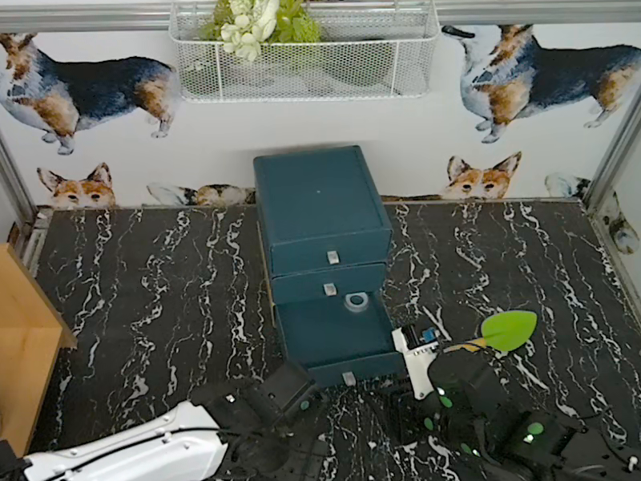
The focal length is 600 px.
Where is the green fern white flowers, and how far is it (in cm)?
(255, 12), 80.7 cm
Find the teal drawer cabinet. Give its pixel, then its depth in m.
(324, 228), 0.893 m
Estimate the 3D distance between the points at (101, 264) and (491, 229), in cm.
77.6
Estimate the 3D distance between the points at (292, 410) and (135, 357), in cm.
44.6
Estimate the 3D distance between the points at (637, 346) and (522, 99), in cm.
48.2
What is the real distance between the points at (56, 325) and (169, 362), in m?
0.19
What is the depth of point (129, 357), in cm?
102.2
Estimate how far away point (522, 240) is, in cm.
118.3
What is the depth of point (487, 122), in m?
1.15
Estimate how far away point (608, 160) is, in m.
1.19
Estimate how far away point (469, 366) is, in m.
0.64
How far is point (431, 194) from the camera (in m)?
1.27
